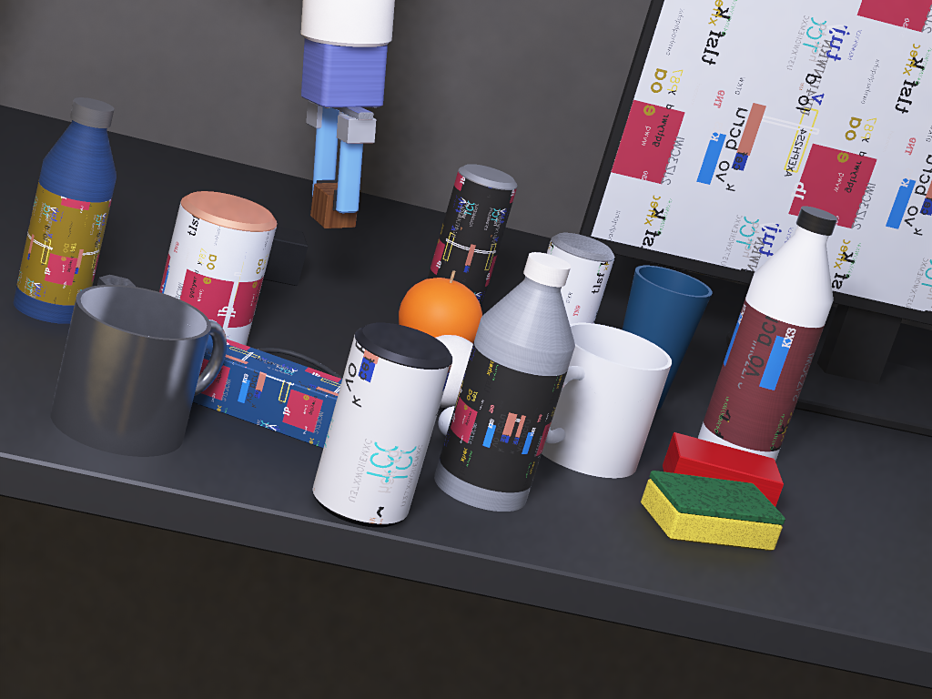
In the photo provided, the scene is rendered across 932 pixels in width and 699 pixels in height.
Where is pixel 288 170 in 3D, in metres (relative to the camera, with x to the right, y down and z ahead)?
(-0.182, -0.183, 2.026)

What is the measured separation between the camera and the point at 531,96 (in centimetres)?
202.1

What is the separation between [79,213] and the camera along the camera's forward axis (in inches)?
57.10

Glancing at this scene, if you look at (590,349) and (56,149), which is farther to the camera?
(590,349)

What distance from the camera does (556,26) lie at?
1.997 metres

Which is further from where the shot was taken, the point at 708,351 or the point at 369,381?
the point at 708,351

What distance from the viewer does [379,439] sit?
4.175ft

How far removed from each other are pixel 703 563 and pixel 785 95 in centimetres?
52.6

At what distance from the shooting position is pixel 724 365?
160.4 centimetres

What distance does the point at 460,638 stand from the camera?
7.350 feet

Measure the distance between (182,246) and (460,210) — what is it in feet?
1.000

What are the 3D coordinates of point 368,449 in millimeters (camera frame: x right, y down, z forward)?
(-63, 64, 1275)

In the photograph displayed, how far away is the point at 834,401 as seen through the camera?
1.789m

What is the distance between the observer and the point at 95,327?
127.5cm

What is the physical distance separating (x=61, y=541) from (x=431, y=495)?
890mm

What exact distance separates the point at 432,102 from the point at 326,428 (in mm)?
696

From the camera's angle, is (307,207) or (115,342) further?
(307,207)
